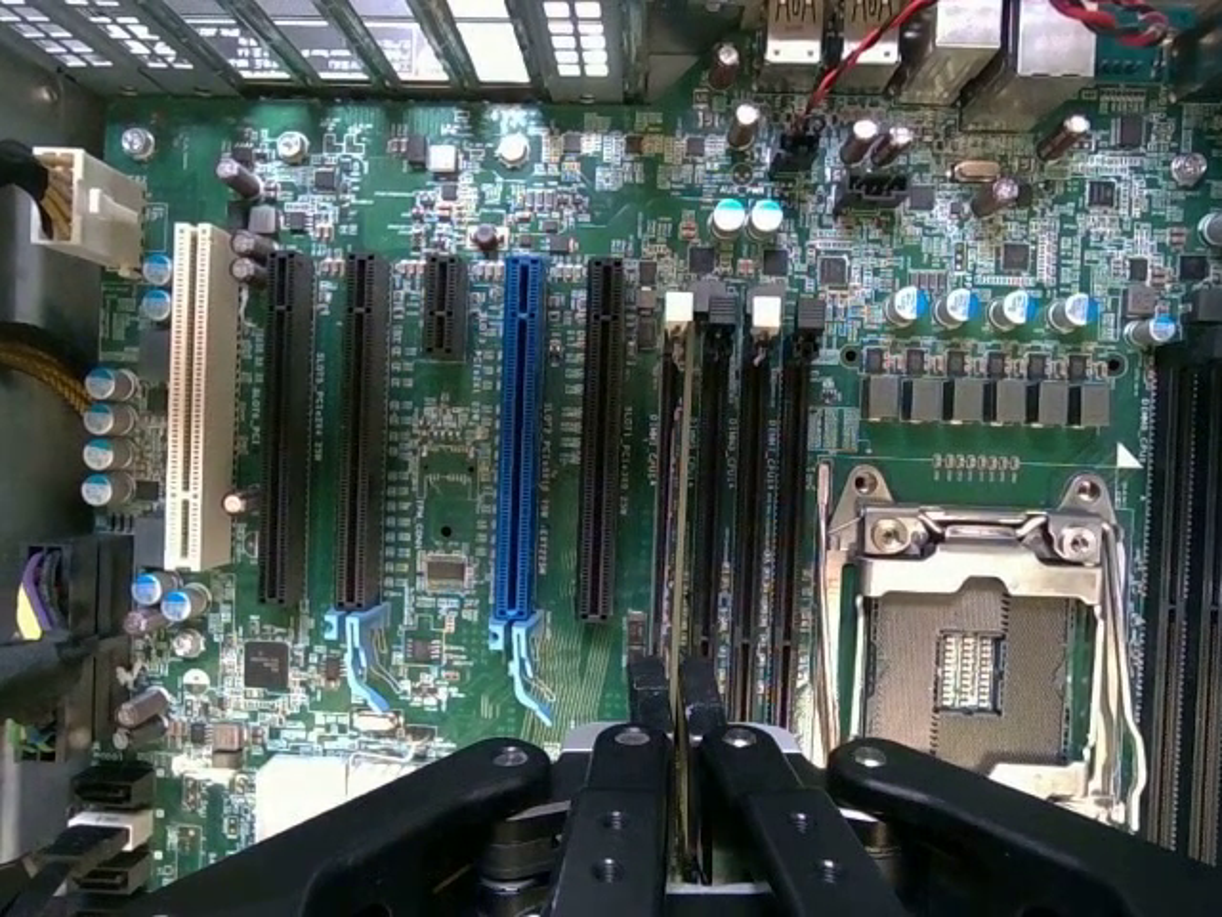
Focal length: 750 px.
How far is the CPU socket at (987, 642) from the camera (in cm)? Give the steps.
True size: about 7.7 cm
Edges: (818, 630), (1126, 652)
Apparent size = sqrt((1126 - 818)^2 + (652 - 630)^2) = 309 px
Depth = focal length * true size / apparent size = 750 * 7.7 / 309 = 18.7 cm
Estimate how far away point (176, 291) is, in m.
0.182
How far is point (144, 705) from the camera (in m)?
0.193
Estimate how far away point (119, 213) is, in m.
0.185
